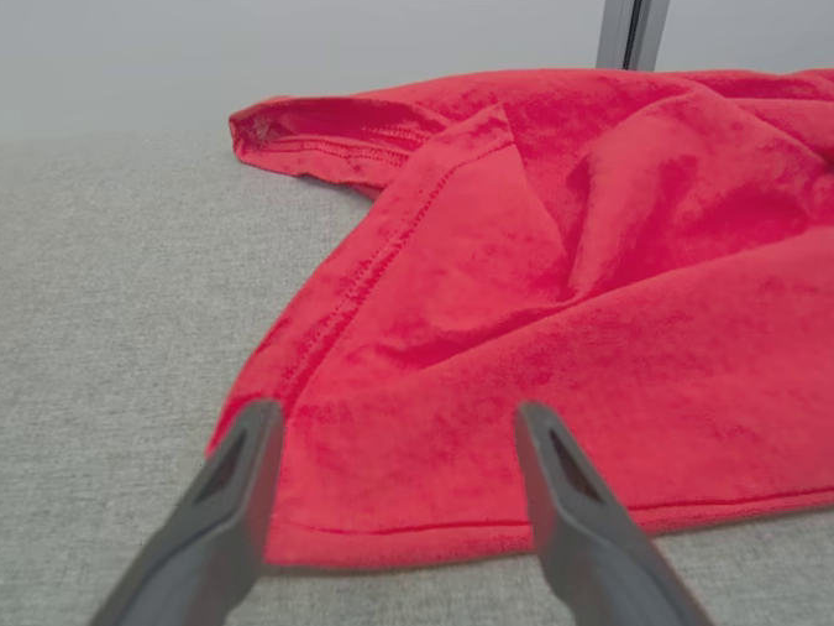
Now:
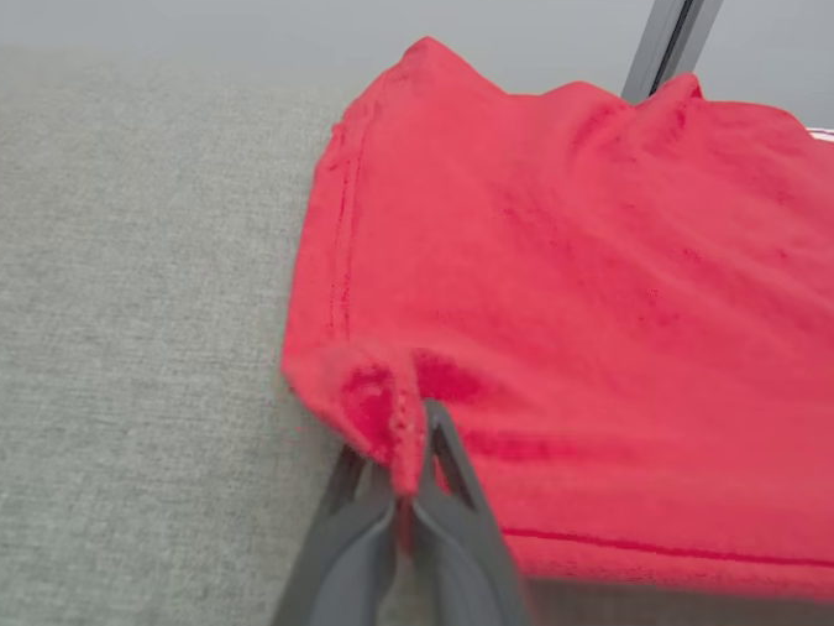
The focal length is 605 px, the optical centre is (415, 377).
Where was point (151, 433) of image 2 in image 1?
[128, 502]
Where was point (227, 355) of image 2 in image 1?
[195, 415]
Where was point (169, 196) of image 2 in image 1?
[136, 269]
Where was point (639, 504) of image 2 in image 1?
hidden
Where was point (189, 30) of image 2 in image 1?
[165, 94]
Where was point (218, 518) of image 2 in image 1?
hidden
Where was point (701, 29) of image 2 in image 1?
out of view
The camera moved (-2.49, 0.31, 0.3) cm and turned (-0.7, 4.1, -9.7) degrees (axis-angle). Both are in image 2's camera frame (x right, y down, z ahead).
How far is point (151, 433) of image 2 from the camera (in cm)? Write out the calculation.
Same point in image 1: (128, 502)
Lens distortion: small
With the camera's turn undone = (128, 502) rotated by (0.7, -4.1, 9.7) degrees = (57, 443)
Shift in x = 57 - 151 = -94 px
Pixels from centre = 57 - 415 = -358 px
Depth = (focal length * move right - pixels from centre * move ahead) / shift = (605 * (-2.49) - (-358) * 0.3) / (-94) = (-1506.45 - (-107.4)) / (-94) = -1399.05 / (-94) = 14.9 cm
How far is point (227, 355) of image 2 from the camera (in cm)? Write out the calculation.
Same point in image 1: (195, 415)
Lens distortion: small
With the camera's turn undone = (195, 415) rotated by (0.7, -4.1, 9.7) degrees = (142, 366)
Shift in x = 142 - 227 = -85 px
Pixels from centre = 142 - 415 = -273 px
Depth = (focal length * move right - pixels from centre * move ahead) / shift = (605 * (-2.49) - (-273) * 0.3) / (-85) = (-1506.45 - (-81.9)) / (-85) = -1424.55 / (-85) = 16.8 cm
